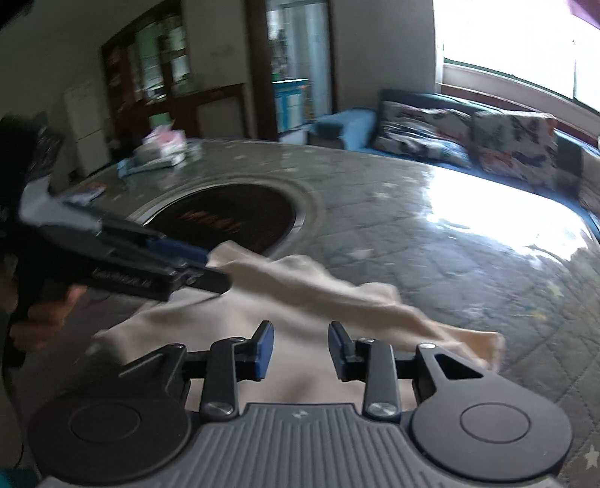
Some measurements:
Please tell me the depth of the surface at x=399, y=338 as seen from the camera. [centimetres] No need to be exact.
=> Estimated at 18cm.
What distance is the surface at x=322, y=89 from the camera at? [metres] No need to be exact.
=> Maybe 3.81m.
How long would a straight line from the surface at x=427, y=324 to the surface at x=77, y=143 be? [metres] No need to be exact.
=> They're about 4.58m apart.
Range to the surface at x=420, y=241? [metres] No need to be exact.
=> It's roughly 0.30m from the lens.
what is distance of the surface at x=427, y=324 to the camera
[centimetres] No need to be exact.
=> Roughly 18cm from the viewpoint.
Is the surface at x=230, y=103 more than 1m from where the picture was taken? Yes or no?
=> yes
